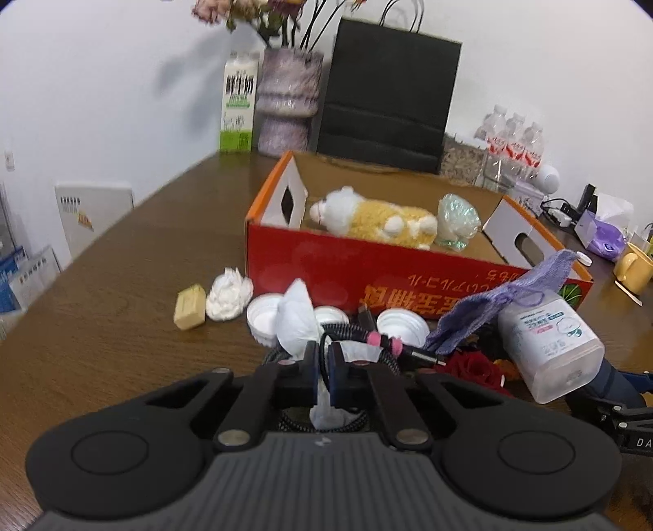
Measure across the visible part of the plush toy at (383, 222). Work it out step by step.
Real size ≈ 13.6 cm
Opposite edges: (316, 202), (434, 238)
Size in the image = √((434 − 316)² + (238 − 202)²) = 123 px
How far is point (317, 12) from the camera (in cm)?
41.6
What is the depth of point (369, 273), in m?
0.213
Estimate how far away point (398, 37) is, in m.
0.455
